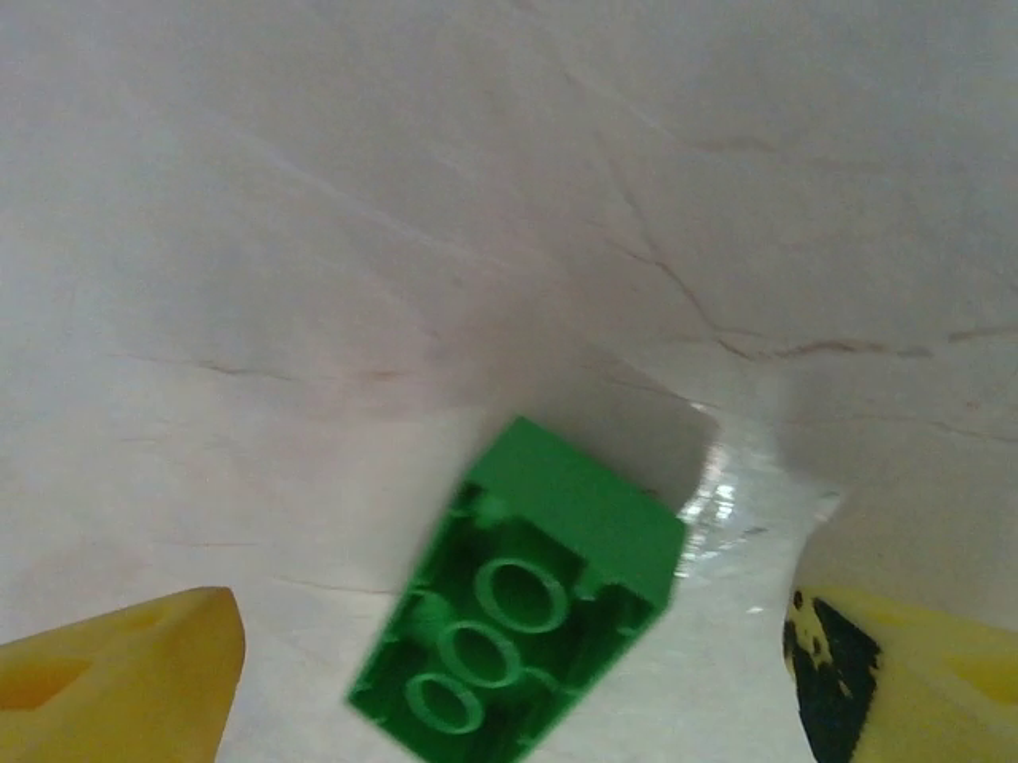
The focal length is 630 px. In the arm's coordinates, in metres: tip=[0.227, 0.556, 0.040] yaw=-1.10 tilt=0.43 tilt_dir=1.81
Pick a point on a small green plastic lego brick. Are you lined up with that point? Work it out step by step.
Small green plastic lego brick: pixel (546, 571)
Spot straight below the gripper: (511, 619)
Offset right in the picture ≈ 0.005 m
Offset up in the picture ≈ 0.011 m
Picture right, in the arm's axes = (cos(yaw), sin(yaw)) = (cos(-1.10), sin(-1.10)) = (0.454, -0.891)
Picture up, in the arm's axes = (-sin(yaw), cos(yaw)) = (0.891, 0.454)
Move = offset right × picture right + offset up × picture up = 0.005 × (0.454, -0.891) + 0.011 × (0.891, 0.454) = (0.012, 0.001) m
Goal = tip + move = (0.227, 0.556) + (0.012, 0.001) = (0.239, 0.557) m
Length of the move = √(0.012² + 0.001²) = 0.012 m
Lined up (within 0.02 m)? 0.012 < 0.02, so yes
